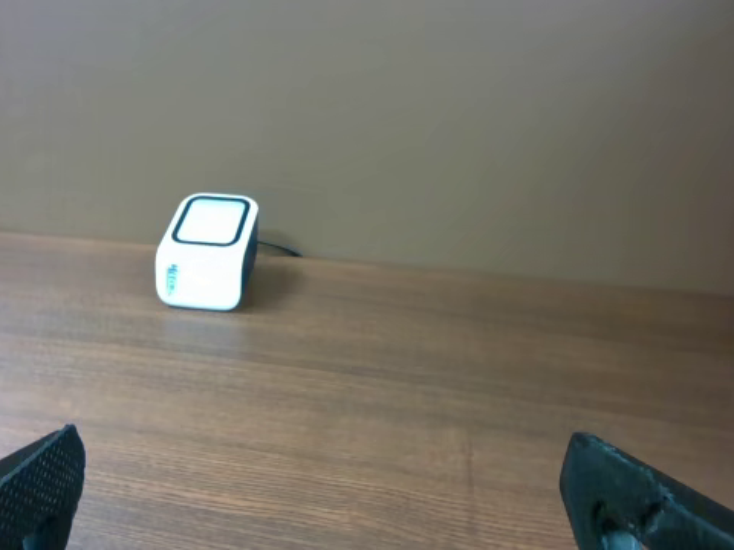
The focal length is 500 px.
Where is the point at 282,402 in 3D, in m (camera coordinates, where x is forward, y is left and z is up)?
(0.385, 0.067, -0.100)

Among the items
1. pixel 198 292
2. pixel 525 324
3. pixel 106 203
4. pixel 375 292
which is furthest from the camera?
pixel 106 203

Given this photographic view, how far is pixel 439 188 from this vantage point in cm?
59.6

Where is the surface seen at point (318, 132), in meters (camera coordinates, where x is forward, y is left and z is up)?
(0.572, 0.057, 0.166)

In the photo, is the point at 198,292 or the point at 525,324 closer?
the point at 198,292

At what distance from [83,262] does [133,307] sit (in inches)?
5.69

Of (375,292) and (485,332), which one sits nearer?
(485,332)

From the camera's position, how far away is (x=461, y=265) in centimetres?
63.7

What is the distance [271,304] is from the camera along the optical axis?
20.55 inches

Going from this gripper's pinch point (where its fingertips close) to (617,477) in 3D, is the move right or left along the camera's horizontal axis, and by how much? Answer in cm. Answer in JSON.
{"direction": "right", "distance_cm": 4.8}

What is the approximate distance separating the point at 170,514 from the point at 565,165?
1.714 feet

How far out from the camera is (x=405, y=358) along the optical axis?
0.456 m

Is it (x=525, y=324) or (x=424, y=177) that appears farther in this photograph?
(x=424, y=177)

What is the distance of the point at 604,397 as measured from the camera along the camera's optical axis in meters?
0.430

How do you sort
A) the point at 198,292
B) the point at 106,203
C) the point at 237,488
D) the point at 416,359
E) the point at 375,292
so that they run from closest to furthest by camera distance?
1. the point at 237,488
2. the point at 416,359
3. the point at 198,292
4. the point at 375,292
5. the point at 106,203

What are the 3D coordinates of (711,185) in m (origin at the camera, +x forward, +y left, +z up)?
(0.584, -0.382, 0.100)

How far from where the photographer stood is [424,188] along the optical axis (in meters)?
0.597

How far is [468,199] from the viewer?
0.600m

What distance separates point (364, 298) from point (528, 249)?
0.721 ft

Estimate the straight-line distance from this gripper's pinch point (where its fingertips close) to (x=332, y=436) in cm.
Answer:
27.6

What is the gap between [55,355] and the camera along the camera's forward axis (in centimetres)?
40.8

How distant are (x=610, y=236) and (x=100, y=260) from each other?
24.31 inches

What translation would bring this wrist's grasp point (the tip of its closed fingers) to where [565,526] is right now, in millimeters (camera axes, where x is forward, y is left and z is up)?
(214, -127, -117)

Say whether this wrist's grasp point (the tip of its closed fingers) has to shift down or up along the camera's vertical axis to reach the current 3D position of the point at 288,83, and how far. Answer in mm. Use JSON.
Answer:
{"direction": "up", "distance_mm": 250}

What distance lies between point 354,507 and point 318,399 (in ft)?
0.335

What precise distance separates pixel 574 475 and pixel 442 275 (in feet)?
1.739

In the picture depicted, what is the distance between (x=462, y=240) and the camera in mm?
623
